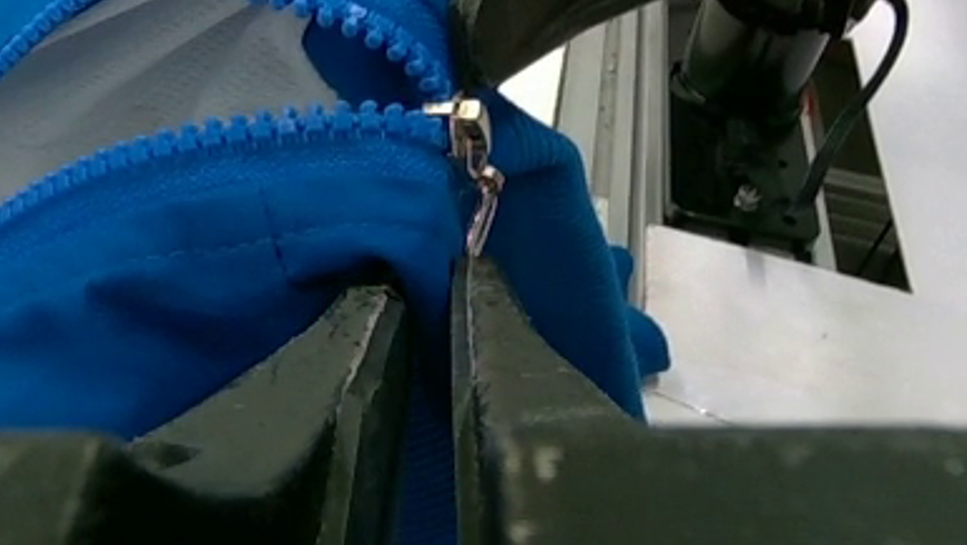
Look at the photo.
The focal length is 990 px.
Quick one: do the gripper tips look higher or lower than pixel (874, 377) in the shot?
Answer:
The gripper tips are higher in the shot.
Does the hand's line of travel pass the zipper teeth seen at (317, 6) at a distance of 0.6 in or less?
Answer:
Nope
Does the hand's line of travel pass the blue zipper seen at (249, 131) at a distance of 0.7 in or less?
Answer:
Nope
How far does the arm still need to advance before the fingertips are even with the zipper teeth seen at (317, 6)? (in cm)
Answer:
Looks like 2.3 cm.
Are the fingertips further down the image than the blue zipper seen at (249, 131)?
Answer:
Yep.
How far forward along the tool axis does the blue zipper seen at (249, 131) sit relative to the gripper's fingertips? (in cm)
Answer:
0.9 cm.
